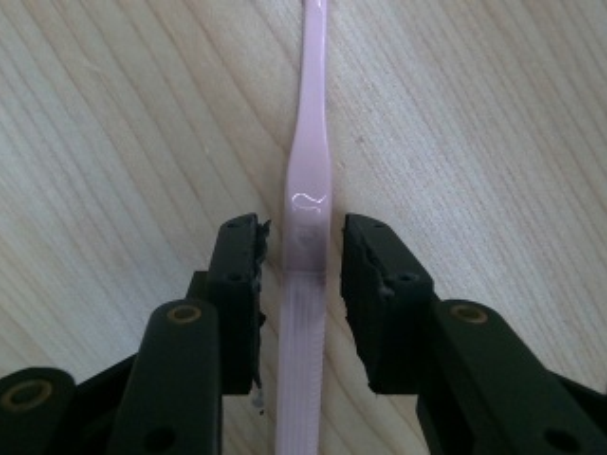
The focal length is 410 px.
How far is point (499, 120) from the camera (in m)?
0.108
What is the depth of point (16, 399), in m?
0.056
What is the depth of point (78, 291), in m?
0.124
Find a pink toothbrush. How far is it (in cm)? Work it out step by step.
Position in the image: (304, 285)
Opposite edges: (283, 226), (328, 228)
Size in pixels = √((328 − 283)² + (228 − 226)²) = 45 px
Actual size ≈ 1.2 cm
Depth = focal length × actual size / size in pixels = 410 × 1.2 / 45 = 10.9 cm
